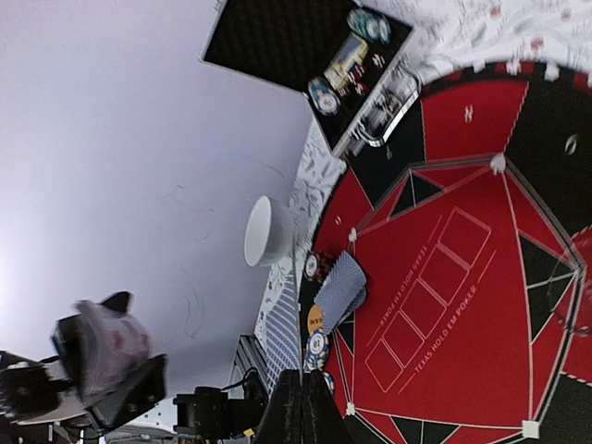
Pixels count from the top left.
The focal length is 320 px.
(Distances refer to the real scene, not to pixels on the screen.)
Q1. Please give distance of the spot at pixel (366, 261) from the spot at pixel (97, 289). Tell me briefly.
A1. roughly 0.526 m

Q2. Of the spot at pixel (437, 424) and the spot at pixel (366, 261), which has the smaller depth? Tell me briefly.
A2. The spot at pixel (437, 424), I think.

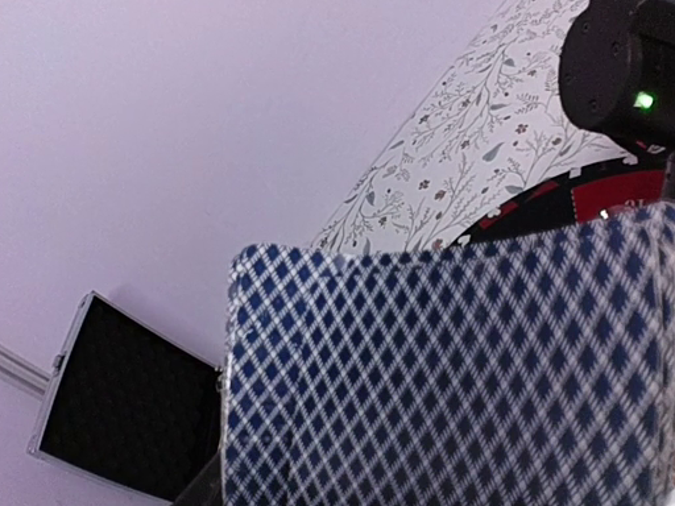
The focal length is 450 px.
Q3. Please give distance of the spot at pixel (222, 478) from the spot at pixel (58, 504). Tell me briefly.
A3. roughly 0.510 m

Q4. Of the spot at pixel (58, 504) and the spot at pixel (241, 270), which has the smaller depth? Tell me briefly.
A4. The spot at pixel (241, 270), I think.

